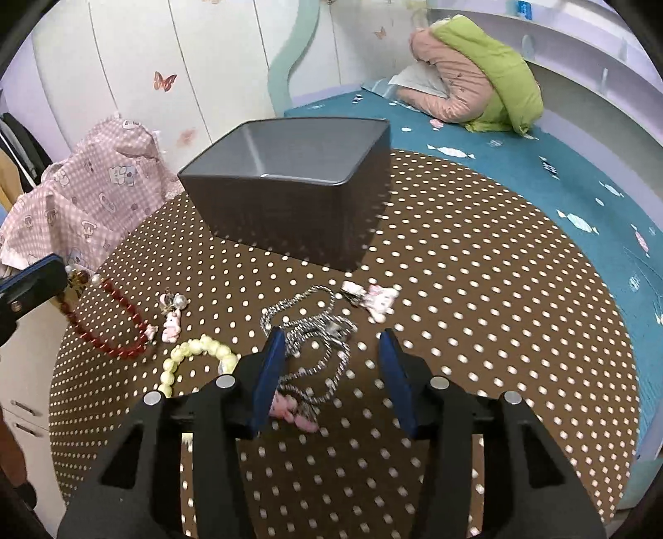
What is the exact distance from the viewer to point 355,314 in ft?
0.49

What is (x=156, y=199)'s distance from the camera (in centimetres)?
81.5

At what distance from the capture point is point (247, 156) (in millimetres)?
227

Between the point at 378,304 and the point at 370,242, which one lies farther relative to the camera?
the point at 370,242

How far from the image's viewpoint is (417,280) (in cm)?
15.9

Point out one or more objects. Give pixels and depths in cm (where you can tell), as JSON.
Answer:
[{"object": "pink charm", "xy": [290, 410], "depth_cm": 11.8}, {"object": "silver chain", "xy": [308, 331]}, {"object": "pearl bracelet", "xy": [195, 352]}, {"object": "dotted table", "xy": [456, 290], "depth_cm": 14.9}, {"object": "grey tin box", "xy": [290, 207], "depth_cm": 14.4}]

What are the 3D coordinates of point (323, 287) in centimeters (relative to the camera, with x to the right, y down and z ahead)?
(-0.5, 1.1, 16.6)

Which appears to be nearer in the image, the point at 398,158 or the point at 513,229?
the point at 513,229

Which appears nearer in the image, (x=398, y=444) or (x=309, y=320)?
(x=398, y=444)

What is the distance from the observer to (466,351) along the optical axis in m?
0.12

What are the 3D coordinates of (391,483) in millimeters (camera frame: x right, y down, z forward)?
(29, 104, 89)

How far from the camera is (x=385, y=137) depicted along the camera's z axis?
0.15 m

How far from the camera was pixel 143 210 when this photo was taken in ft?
2.60

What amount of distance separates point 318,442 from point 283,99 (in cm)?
145.6

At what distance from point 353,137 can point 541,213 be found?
0.617 ft

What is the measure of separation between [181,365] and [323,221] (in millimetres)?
133

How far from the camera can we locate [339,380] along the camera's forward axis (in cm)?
12.8
